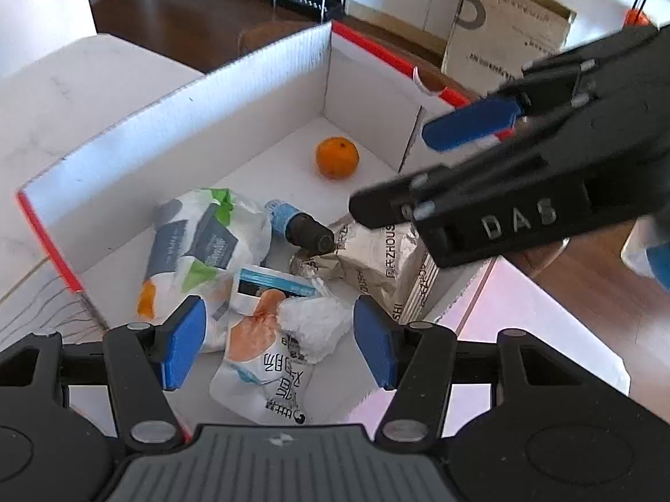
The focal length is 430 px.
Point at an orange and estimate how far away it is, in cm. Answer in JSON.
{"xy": [336, 157], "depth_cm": 35.2}
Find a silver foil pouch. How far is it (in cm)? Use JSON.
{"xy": [376, 267], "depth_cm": 27.8}
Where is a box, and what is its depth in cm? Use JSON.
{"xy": [192, 108], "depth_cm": 29.1}
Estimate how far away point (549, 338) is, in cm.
28.4
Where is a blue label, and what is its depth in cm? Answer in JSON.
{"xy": [280, 212], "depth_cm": 31.1}
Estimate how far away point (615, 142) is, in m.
0.076
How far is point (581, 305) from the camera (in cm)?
108.7
